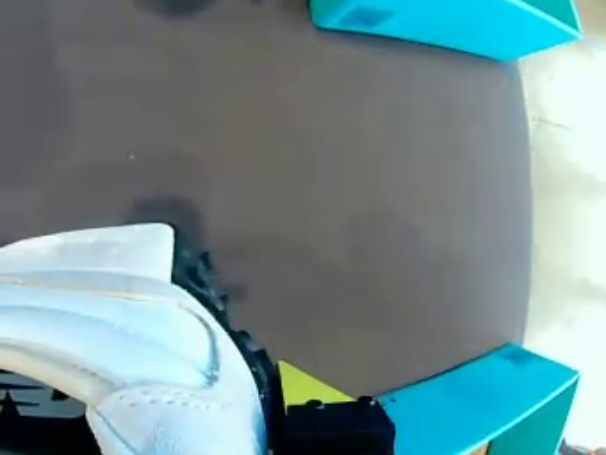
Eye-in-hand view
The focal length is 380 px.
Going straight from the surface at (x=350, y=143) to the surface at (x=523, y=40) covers 0.257 m.
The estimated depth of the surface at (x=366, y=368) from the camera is 0.397 m.
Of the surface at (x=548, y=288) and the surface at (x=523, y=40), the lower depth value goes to the surface at (x=523, y=40).
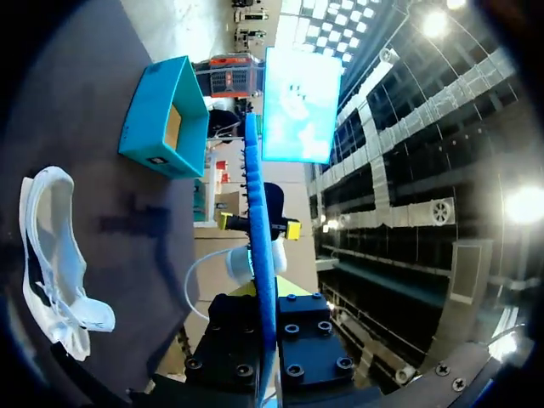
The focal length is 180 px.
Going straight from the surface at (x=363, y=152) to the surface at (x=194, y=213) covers 5.532 m.
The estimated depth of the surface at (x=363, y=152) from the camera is 5.216 m.
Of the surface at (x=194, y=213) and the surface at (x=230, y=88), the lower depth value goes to the surface at (x=194, y=213).
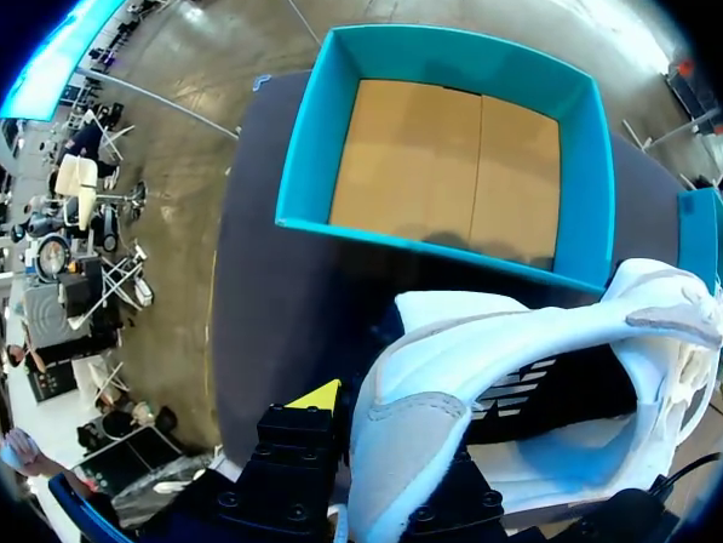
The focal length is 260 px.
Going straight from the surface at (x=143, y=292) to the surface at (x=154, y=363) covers 0.699 m.
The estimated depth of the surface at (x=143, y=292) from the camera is 1.568 m.
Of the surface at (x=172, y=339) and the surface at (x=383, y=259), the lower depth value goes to the surface at (x=383, y=259).
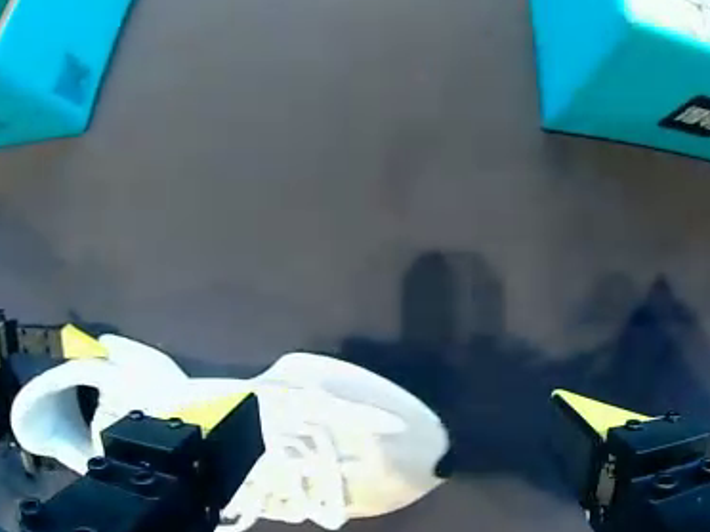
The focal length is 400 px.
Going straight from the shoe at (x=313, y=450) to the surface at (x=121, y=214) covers 0.250 m.
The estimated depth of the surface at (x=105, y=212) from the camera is 0.302 m.
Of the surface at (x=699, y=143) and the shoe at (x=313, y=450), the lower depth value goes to the shoe at (x=313, y=450).
